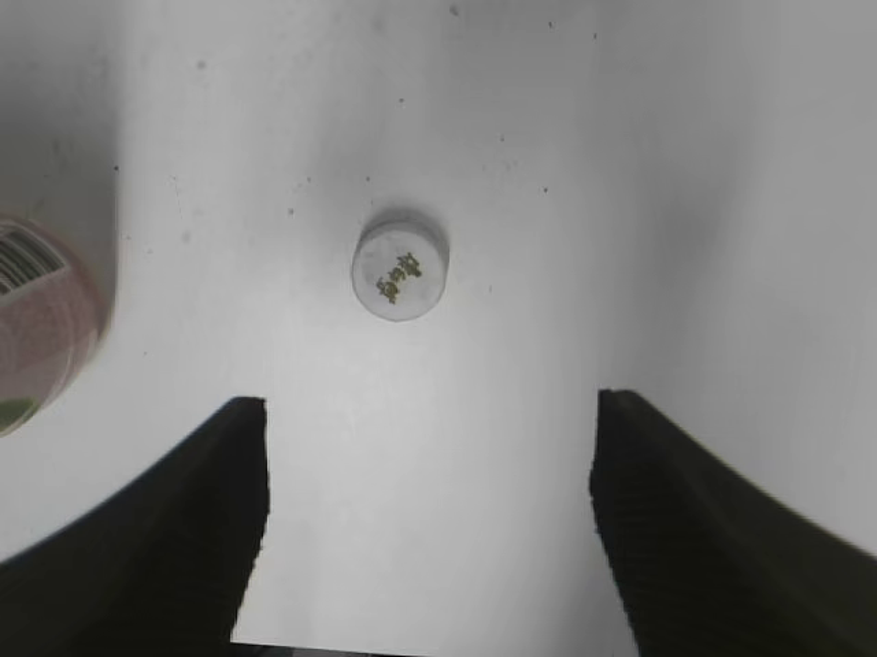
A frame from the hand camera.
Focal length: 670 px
- Up-down offset from the TCP line to the white cap, per the wrist camera? Measure in centimetres. Format: JSON Use signs: + is up.
- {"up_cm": 0.3}
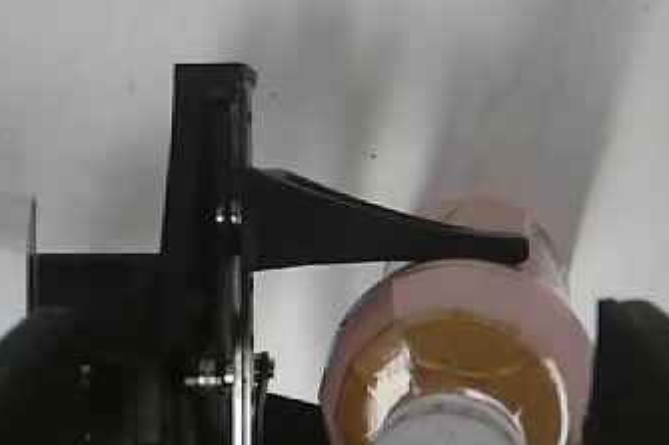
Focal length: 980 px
- Up-down offset from the TCP line to the bottle, per the wrist camera? Measure in centimetres. Format: JSON Use signs: + is up.
- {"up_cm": -4.1}
